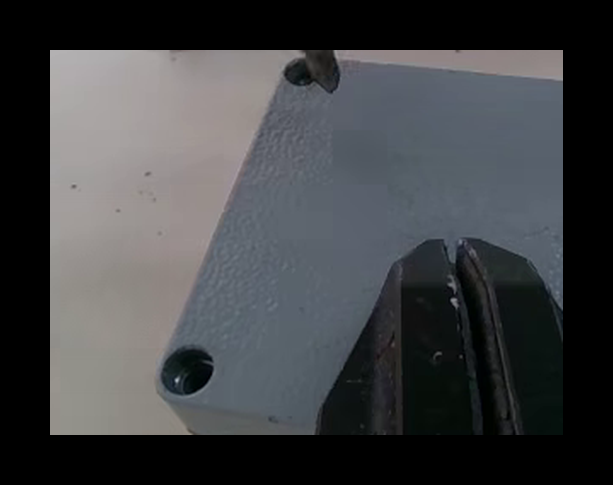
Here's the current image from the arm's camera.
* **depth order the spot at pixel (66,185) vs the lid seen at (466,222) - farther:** The spot at pixel (66,185).
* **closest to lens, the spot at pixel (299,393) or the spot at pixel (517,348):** The spot at pixel (517,348).
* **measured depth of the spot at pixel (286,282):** 10.3 cm.
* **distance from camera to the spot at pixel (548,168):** 10.7 cm.
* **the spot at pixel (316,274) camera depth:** 10.3 cm.
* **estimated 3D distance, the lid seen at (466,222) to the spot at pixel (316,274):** 2.5 cm.
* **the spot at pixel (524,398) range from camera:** 6.2 cm.
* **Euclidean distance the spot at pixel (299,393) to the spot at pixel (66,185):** 12.8 cm.
